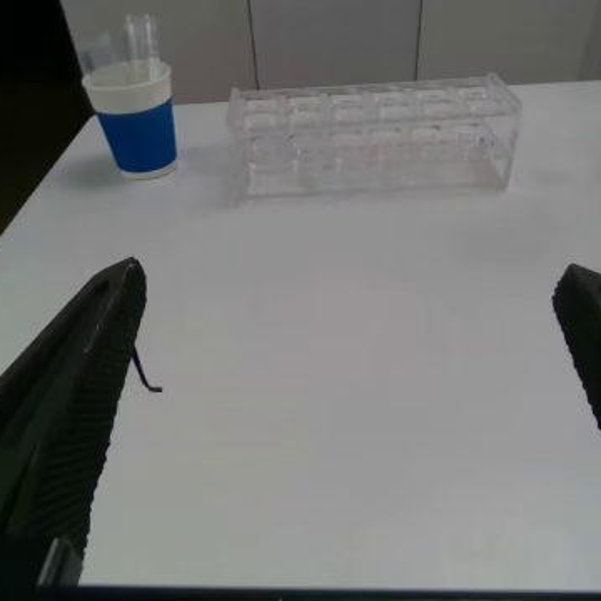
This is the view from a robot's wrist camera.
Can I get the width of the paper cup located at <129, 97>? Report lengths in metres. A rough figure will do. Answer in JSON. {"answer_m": 0.06}
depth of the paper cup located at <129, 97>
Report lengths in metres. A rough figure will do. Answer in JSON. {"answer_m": 0.47}
